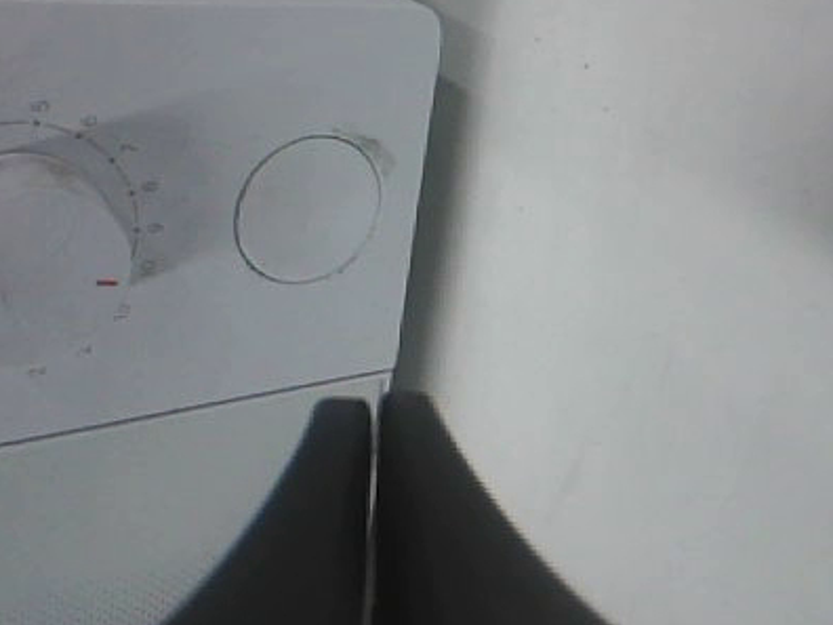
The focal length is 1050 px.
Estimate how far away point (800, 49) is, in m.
0.168
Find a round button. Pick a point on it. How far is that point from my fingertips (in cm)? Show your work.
Where the fingertips would meet: at (368, 471), depth ≈ 12.0 cm
Round button: at (308, 211), depth ≈ 22.6 cm
Ahead = object depth - fingertip depth = 22.6 - 12.0 = 10.6 cm
Right of the fingertips ≈ -1.3 cm
Down from the fingertips ≈ -2.8 cm
Distance = √(ahead² + right² + down²) = √(10.6² + (-1.3)² + (-2.8)²) = 11.0 cm
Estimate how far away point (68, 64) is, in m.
0.191
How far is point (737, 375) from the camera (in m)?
0.184
